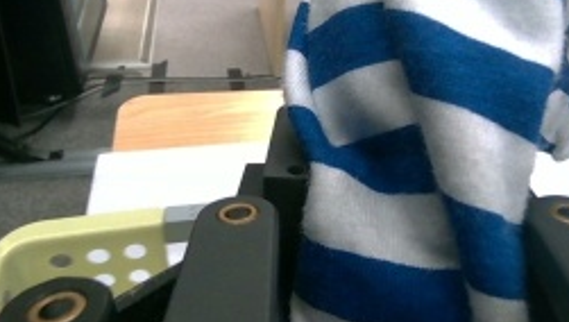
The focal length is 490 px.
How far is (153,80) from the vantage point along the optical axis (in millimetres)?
1659

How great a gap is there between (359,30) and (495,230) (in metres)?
0.037

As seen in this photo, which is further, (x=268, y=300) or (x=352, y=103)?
(x=352, y=103)

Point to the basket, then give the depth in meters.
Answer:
[55, 252], 0.214 meters

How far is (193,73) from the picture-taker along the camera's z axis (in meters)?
1.724

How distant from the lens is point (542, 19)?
64mm

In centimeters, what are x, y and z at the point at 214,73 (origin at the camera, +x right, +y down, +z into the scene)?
(-24.2, -30.7, 173.1)

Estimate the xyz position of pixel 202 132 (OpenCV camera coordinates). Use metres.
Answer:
(-0.069, -0.025, 0.429)

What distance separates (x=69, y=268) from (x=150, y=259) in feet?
0.109

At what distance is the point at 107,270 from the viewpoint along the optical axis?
8.88 inches

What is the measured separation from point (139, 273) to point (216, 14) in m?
1.986

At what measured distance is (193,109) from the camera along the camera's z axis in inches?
17.80

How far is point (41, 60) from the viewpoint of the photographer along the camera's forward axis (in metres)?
1.359

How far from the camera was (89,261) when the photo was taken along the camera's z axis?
8.70 inches

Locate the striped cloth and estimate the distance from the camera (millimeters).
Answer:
(431,121), 69 millimeters

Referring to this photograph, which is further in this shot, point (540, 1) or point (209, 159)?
point (209, 159)

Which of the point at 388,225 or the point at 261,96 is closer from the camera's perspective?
the point at 388,225

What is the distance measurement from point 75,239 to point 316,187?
0.163 meters

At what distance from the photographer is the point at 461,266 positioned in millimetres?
71
